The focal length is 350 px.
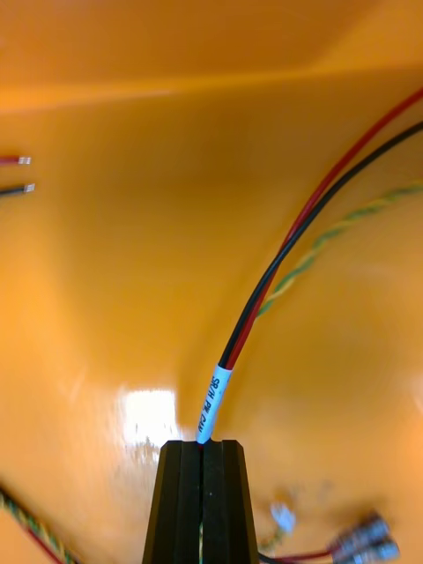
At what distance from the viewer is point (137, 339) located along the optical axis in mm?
106

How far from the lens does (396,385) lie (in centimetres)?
10.7

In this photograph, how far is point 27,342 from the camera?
10.7 cm

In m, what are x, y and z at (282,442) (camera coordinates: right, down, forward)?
(0.026, 0.053, 0.114)

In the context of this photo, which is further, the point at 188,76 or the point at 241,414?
the point at 241,414

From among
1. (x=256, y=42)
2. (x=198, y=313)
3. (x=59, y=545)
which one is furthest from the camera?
(x=59, y=545)

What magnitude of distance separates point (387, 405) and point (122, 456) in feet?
0.29

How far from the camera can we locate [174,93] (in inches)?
3.40

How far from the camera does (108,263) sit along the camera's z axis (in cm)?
9.9

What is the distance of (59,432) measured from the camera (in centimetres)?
11.6

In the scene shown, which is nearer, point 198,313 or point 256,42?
point 256,42

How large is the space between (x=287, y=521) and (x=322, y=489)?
18 millimetres

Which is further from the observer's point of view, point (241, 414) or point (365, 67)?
point (241, 414)

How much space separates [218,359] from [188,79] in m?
0.08

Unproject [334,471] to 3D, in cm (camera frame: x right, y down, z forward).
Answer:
(4.4, 6.4, 11.7)

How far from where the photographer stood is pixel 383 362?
0.345 ft

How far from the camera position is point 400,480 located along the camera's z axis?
117mm

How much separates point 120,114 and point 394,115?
69mm

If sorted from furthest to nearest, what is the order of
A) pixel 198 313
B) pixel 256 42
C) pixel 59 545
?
pixel 59 545, pixel 198 313, pixel 256 42

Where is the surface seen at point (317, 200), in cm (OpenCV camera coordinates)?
(3.0, -2.2, 9.3)

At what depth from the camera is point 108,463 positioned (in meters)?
0.12

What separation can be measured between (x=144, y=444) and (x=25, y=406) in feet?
0.14

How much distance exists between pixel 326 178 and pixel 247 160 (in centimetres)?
2.1
